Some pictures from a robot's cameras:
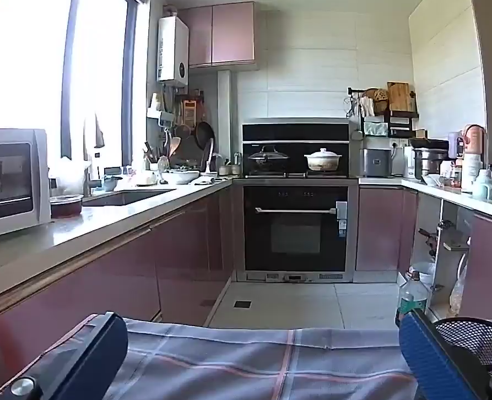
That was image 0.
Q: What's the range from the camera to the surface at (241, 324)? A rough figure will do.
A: 1.9 m
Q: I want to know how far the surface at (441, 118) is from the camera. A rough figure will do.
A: 2.2 m
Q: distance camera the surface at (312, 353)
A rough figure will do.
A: 0.4 m
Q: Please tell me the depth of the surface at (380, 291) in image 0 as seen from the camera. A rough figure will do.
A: 2.2 m
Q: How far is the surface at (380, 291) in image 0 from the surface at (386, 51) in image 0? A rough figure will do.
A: 2.1 m
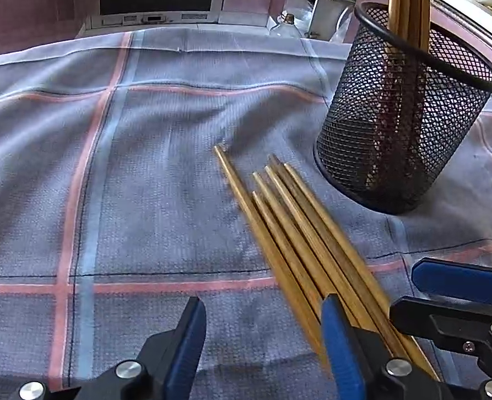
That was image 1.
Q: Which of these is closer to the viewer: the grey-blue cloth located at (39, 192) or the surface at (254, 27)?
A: the grey-blue cloth located at (39, 192)
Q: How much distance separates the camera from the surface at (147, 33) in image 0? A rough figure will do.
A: 2.2 m
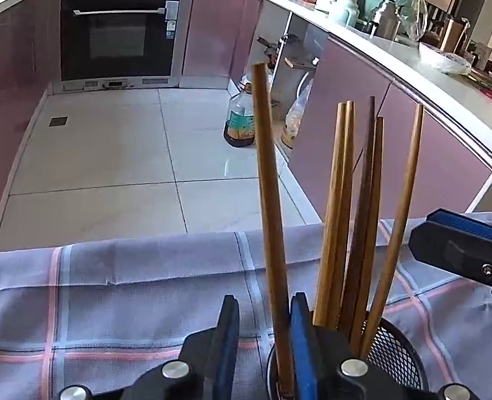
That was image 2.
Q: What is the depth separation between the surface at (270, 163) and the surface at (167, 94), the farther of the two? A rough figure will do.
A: 2.1 m
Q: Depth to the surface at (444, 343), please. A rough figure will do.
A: 0.3 m
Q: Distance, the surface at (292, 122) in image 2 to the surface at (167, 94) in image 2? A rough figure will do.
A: 1.0 m
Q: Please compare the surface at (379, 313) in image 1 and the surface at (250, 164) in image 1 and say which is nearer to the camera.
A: the surface at (379, 313) in image 1
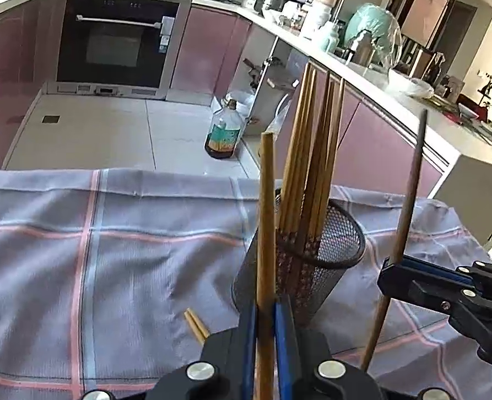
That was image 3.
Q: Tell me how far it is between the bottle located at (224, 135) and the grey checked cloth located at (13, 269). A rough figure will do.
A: 1.7 m
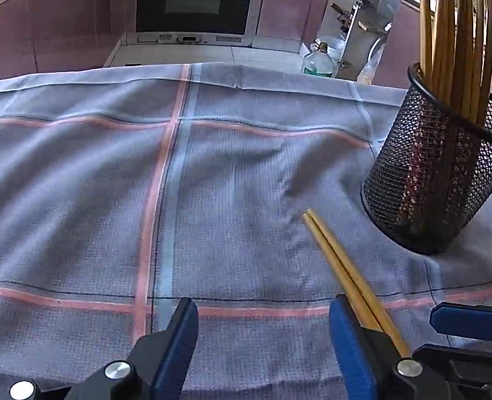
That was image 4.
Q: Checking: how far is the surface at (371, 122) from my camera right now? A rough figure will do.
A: 0.3 m
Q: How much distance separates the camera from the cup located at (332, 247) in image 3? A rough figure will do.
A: 0.3 m
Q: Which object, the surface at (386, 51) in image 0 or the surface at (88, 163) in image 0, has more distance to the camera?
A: the surface at (386, 51) in image 0
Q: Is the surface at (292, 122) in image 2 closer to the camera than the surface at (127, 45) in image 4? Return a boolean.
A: true
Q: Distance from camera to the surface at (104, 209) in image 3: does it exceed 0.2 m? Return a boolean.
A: true
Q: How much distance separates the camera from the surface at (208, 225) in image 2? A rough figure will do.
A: 1.4 m
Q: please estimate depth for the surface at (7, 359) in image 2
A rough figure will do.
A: 0.2 m
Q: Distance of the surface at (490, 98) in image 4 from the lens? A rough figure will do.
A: 0.2 m
